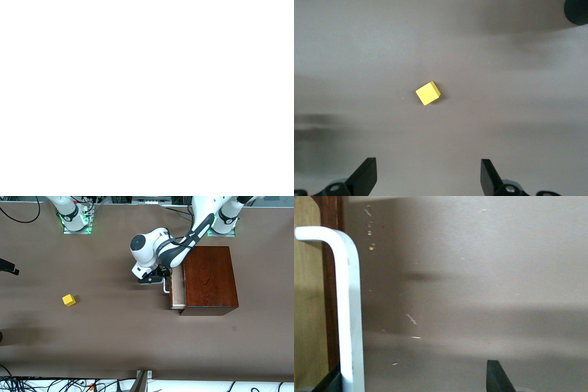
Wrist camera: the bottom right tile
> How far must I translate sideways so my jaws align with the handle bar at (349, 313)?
left by 37 millimetres
